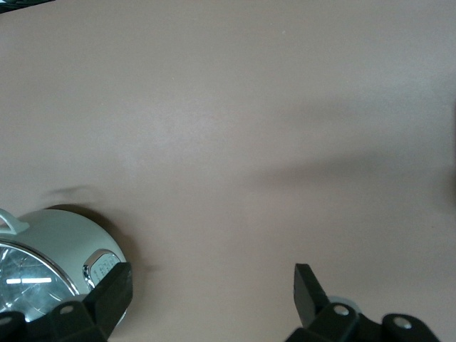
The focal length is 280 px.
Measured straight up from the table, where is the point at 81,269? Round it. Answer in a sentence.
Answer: The point at 81,269 is 4 inches above the table.
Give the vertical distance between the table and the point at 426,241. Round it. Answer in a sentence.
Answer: Measured up from the table, the point at 426,241 is at 0 inches.
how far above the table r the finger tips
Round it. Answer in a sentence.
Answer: The tool tip's height over the table is 11 inches.
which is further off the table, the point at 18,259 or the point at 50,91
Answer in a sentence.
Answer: The one that's higher is the point at 18,259.
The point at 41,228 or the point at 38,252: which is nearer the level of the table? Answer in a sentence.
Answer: The one that's lower is the point at 41,228.
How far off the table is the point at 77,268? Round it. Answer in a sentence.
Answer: Measured up from the table, the point at 77,268 is at 4 inches.
